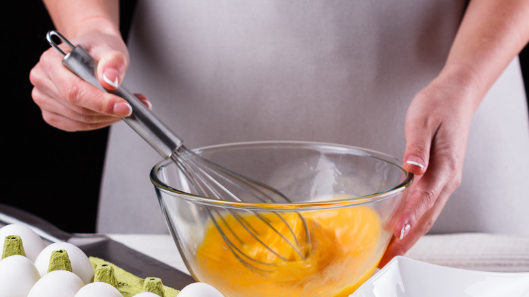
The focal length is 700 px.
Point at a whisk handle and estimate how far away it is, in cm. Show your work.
Position in the image: (139, 109)
Endpoints: (48, 32), (174, 150)
Size in the image = sqrt((174 - 48)^2 + (150 - 32)^2) = 173 px
True size ≈ 15.3 cm
Distance from the camera = focal length * true size / size in the image = 700 * 15.3 / 173 = 61.9 cm
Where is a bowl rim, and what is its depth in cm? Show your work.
Position in the image: (287, 205)
Endpoints: (151, 181), (412, 175)
Size in the image = sqrt((412 - 151)^2 + (181 - 175)^2) = 261 px
True size ≈ 20.5 cm
Distance from the camera = focal length * true size / size in the image = 700 * 20.5 / 261 = 55.0 cm
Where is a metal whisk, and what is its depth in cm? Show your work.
Position in the image: (205, 175)
Endpoints: (47, 34), (303, 258)
Size in the image = sqrt((303 - 47)^2 + (258 - 34)^2) = 340 px
True size ≈ 30.3 cm
Distance from the camera = focal length * true size / size in the image = 700 * 30.3 / 340 = 62.4 cm
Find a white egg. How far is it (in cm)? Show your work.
Position in the image: (74, 260)
Endpoints: (38, 253), (93, 267)
Size in the image = sqrt((93 - 38)^2 + (267 - 253)^2) = 57 px
True size ≈ 4.4 cm
Distance from the camera = focal length * true size / size in the image = 700 * 4.4 / 57 = 54.0 cm
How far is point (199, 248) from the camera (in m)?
0.567
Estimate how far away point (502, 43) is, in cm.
80.2
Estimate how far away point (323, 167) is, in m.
0.695
